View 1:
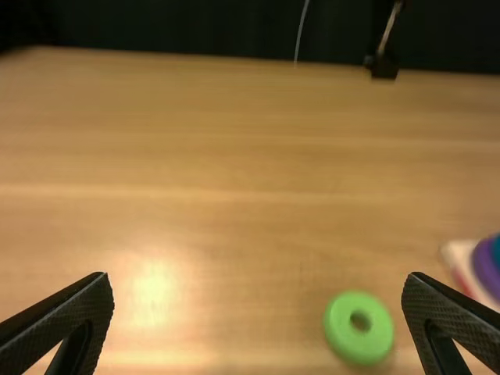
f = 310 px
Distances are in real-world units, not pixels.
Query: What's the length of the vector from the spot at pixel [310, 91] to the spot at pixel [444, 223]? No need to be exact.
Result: Best guess: 30 cm.
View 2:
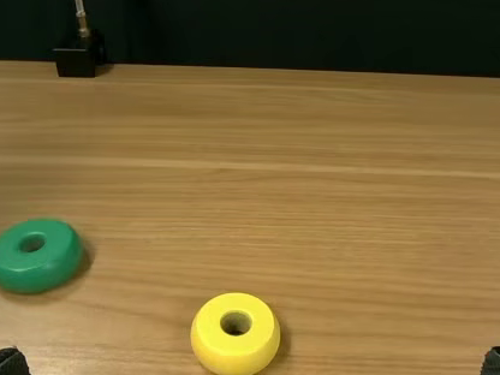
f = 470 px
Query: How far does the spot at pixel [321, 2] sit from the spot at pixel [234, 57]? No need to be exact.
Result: Close to 14 cm.
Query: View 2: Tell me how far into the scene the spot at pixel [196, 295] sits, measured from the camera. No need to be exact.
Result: 29 cm.
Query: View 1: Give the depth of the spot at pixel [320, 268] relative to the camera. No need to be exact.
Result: Roughly 28 cm from the viewpoint.
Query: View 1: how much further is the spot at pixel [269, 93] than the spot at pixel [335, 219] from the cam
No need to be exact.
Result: The spot at pixel [269, 93] is farther by 17 cm.
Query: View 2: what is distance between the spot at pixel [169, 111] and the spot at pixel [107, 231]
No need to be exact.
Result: approx 20 cm
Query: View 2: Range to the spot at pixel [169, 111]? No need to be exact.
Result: The camera is 50 cm from the spot at pixel [169, 111].
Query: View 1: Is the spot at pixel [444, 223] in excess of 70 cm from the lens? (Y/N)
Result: N
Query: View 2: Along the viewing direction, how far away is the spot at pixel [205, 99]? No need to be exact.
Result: 53 cm.
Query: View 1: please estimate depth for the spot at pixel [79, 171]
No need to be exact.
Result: I'd estimate 35 cm.
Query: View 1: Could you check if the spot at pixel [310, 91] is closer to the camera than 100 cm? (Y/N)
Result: Y
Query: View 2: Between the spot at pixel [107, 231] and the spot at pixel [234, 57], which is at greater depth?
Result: The spot at pixel [234, 57] is more distant.
